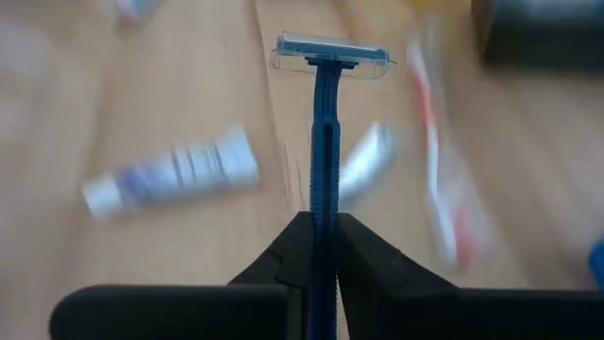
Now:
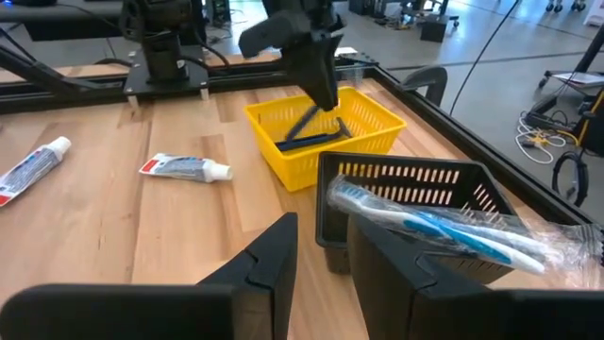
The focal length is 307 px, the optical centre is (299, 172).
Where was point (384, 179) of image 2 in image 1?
out of view
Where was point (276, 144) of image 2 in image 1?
out of view
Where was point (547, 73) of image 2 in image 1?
out of view
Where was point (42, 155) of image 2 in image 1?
out of view
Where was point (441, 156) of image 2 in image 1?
out of view
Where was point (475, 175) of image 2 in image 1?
out of view
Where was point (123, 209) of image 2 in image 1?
[240, 18]
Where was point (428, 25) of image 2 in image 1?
out of view
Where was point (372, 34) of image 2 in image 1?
out of view
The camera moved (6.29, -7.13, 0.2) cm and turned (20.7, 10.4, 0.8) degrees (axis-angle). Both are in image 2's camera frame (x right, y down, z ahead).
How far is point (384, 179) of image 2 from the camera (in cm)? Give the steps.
In image 1: out of view, so can't triangulate
Depth by eye ≈ 30.0 cm
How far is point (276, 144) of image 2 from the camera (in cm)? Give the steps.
In image 1: out of view, so can't triangulate
Depth by eye ≈ 38.2 cm
